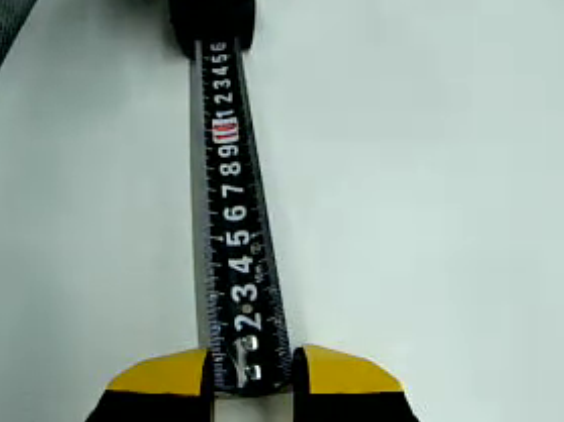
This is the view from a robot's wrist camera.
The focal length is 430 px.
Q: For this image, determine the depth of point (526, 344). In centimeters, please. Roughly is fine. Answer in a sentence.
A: The camera sees point (526, 344) at a depth of 14 centimeters.
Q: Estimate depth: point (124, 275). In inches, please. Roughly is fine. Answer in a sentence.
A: From the lens, point (124, 275) is about 6 inches away.
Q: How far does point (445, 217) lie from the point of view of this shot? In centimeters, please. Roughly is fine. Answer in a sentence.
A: Measured from the camera, point (445, 217) is 17 centimeters away.
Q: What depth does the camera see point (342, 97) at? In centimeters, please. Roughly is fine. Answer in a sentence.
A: Relative to the camera, point (342, 97) sits at a depth of 20 centimeters.
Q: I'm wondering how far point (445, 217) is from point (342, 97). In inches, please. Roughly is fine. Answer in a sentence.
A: The direct distance between point (342, 97) and point (445, 217) works out to 3 inches.
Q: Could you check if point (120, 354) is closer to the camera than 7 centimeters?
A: No
